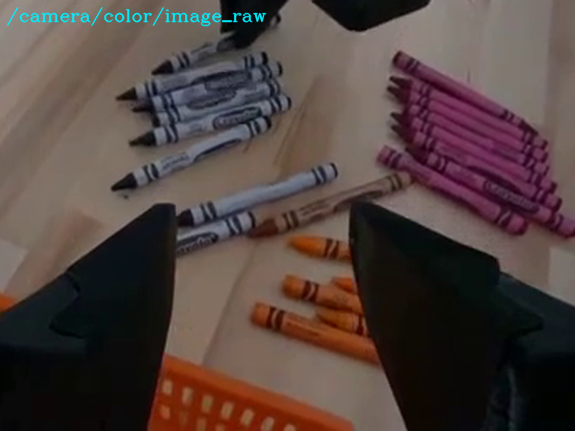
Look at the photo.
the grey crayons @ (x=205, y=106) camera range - 11.9 inches
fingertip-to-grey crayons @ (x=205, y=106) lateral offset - 0.8 inches left
